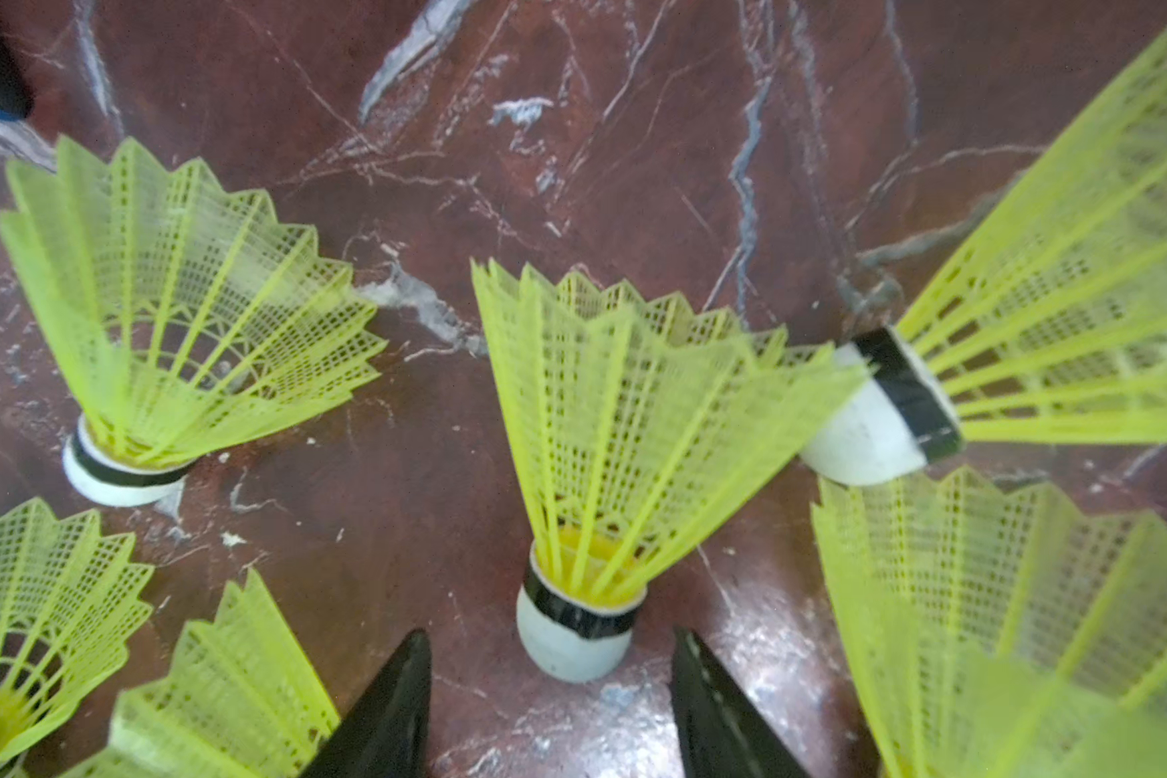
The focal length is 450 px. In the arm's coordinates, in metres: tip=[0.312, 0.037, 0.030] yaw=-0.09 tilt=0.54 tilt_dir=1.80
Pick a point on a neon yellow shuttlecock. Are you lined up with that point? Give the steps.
Neon yellow shuttlecock: at (31, 611)
Where the gripper would land: (565, 614)
Gap right in the picture ≈ -0.157 m
Gap up in the picture ≈ -0.007 m
Picture right, in the arm's axes = (cos(yaw), sin(yaw)) = (cos(-0.09), sin(-0.09)) = (0.996, -0.090)
Picture up, in the arm's axes = (-sin(yaw), cos(yaw)) = (0.090, 0.996)
Move = gap right · picture right + gap up · picture up = -0.157 · (0.996, -0.090) + (-0.007) · (0.090, 0.996) = (-0.157, 0.007) m
Target = tip + move = (0.312, 0.037) + (-0.157, 0.007) = (0.155, 0.044) m
Length of the move = √((-0.157)² + 0.007²) = 0.157 m
Lined up (within 0.02 m)? 0.157 ≥ 0.02, so no
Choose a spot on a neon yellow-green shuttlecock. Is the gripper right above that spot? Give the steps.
Neon yellow-green shuttlecock: at (219, 731)
Where the gripper would land: (565, 614)
Gap right in the picture ≈ -0.062 m
Gap up in the picture ≈ -0.011 m
Picture right, in the arm's axes = (cos(yaw), sin(yaw)) = (cos(-0.09), sin(-0.09)) = (0.996, -0.090)
Picture up, in the arm's axes = (-sin(yaw), cos(yaw)) = (0.090, 0.996)
Move = gap right · picture right + gap up · picture up = -0.062 · (0.996, -0.090) + (-0.011) · (0.090, 0.996) = (-0.063, -0.005) m
Target = tip + move = (0.312, 0.037) + (-0.063, -0.005) = (0.249, 0.032) m
Length of the move = √((-0.063)² + (-0.005)²) = 0.063 m
Lined up (within 0.02 m)? 0.063 ≥ 0.02, so no
